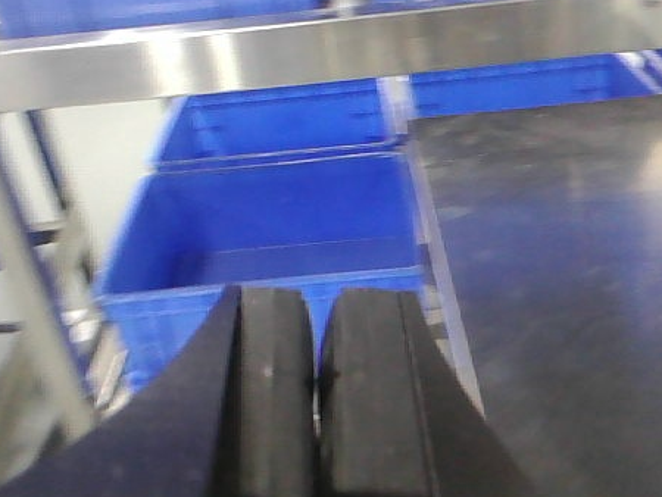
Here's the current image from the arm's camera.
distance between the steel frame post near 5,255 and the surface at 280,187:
0.505 m
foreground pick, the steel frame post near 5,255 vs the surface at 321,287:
The steel frame post near 5,255
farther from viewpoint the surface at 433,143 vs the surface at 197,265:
The surface at 197,265
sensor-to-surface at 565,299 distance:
0.451 m
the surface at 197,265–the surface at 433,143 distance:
0.685 m
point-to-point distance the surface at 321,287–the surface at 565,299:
0.565 m
